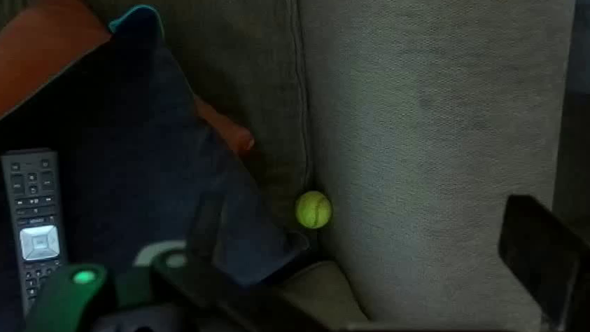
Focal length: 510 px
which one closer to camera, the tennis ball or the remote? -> the remote
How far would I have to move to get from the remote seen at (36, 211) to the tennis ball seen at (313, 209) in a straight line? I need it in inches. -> 18.4 inches
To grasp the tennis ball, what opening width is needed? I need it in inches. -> 2.4 inches
